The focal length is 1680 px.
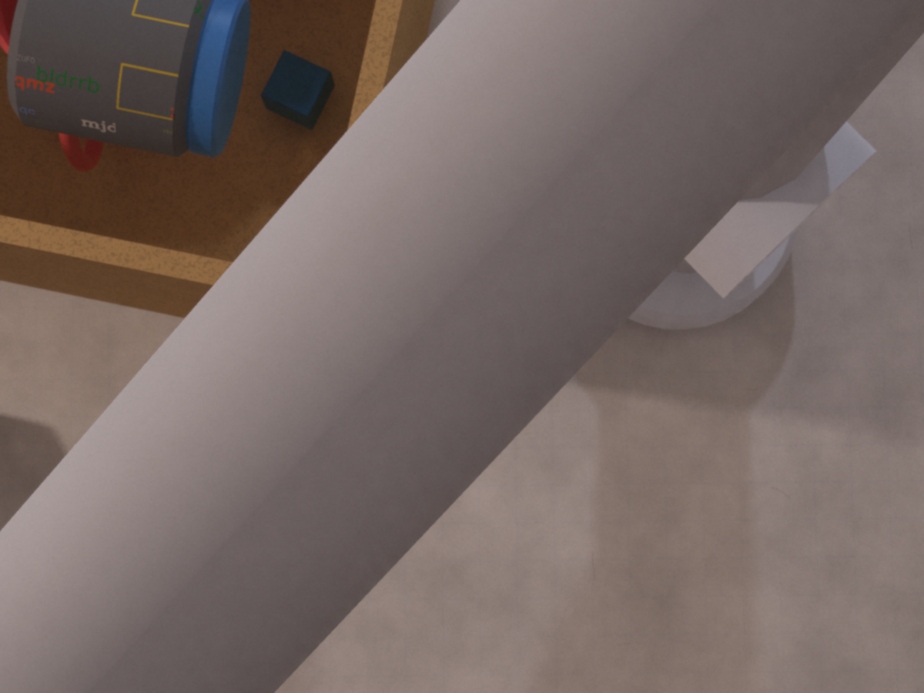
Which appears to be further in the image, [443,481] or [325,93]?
[325,93]

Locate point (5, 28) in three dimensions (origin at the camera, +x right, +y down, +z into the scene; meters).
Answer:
(-0.244, -0.170, 0.899)

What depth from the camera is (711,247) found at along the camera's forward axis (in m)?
0.780

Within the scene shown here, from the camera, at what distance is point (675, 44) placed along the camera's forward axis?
341 mm

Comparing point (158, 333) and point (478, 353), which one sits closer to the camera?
point (478, 353)

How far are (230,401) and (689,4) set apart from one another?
0.425 feet

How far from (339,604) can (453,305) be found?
0.083 meters

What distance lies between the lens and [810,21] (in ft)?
1.125

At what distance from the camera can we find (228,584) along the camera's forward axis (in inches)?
14.80

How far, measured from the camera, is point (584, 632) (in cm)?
95.3

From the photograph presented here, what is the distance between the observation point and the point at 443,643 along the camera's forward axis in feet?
3.125

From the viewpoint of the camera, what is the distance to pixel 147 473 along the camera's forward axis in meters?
0.377

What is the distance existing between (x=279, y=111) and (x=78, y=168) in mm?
124

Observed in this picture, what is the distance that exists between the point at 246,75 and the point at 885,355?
1.334ft

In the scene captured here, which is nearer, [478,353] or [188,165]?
[478,353]

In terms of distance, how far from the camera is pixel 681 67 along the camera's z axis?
0.343m

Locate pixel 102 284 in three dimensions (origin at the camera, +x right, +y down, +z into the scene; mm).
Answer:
(-192, -33, 897)

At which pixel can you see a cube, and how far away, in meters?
(298,89), 0.960 meters
